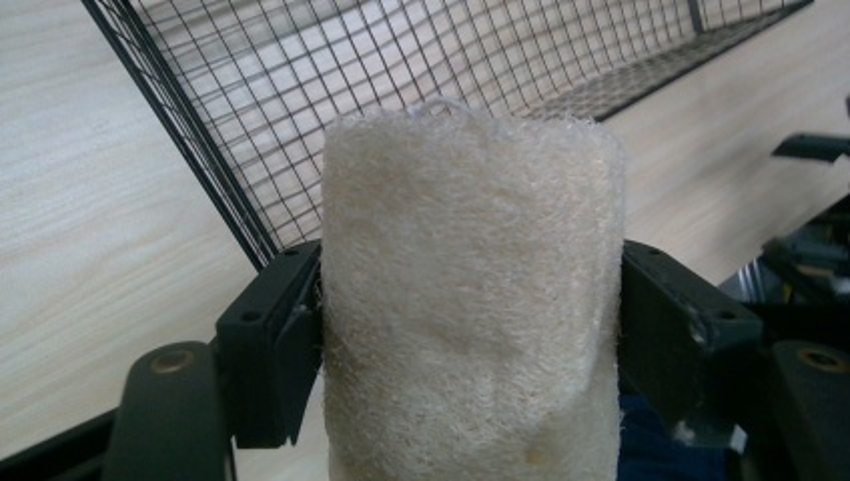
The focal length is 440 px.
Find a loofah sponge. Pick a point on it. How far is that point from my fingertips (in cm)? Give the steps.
Where the fingertips would meet: pixel (462, 269), depth ≈ 11.4 cm
Loofah sponge: pixel (472, 301), depth ≈ 7.3 cm
Forward = object depth − fingertip depth = 7.3 − 11.4 = -4.1 cm
Right of the fingertips ≈ -0.2 cm
Down from the fingertips ≈ 0.3 cm
Distance = √(forward² + right² + down²) = √((-4.1)² + (-0.2)² + 0.3²) = 4.1 cm
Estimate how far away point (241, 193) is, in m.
0.237
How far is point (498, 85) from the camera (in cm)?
28.7
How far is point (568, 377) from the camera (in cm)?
7.5
